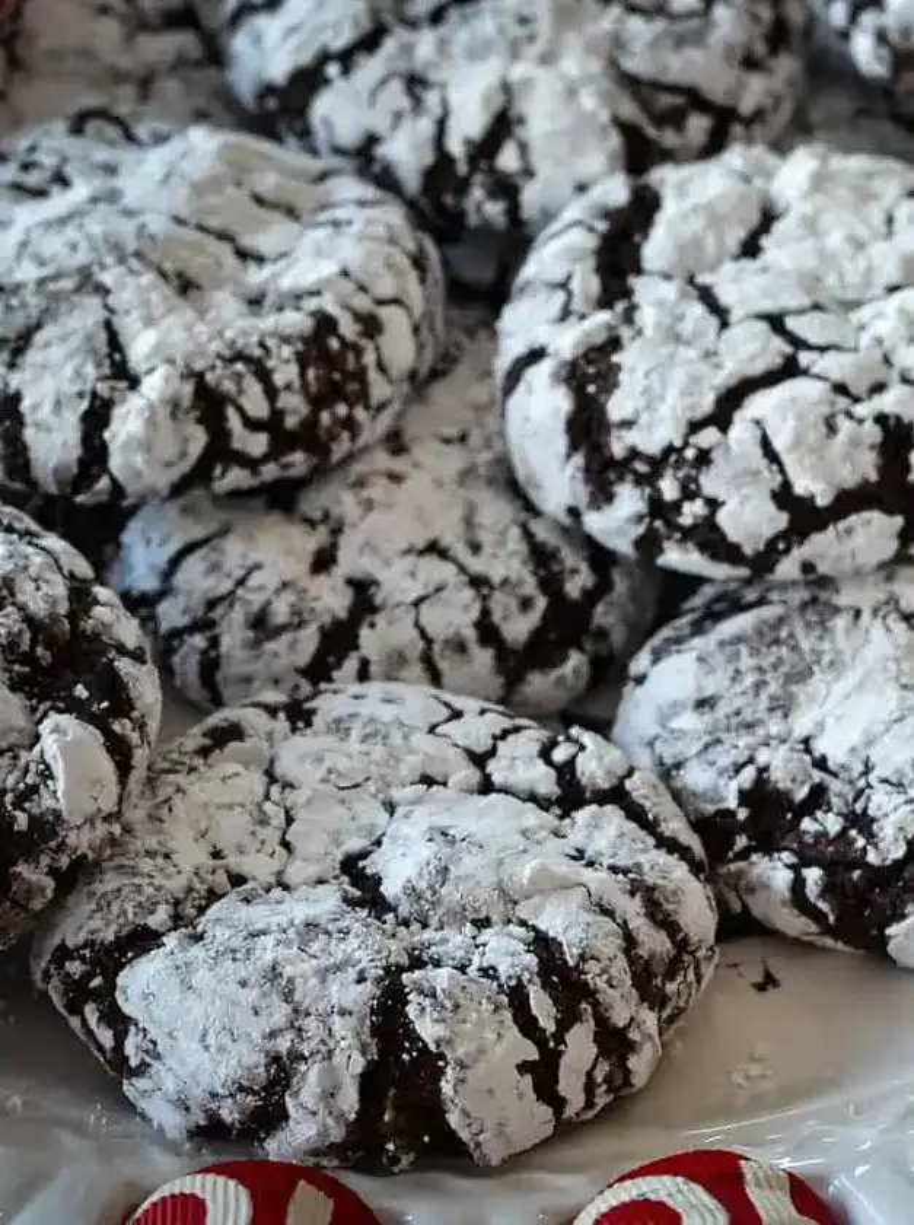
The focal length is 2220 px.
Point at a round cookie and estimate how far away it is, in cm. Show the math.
Position in the image: (384, 928)
Opposite edges: (34, 963), (710, 904)
Size in pixels = √((710 - 34)² + (963 - 904)²) = 679 px
Real size ≈ 6.4 cm
Depth = focal length × real size / size in pixels = 2220 × 6.4 / 679 = 20.9 cm
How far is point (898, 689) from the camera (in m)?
0.230
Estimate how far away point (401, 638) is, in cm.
25.1
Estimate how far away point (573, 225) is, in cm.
25.9
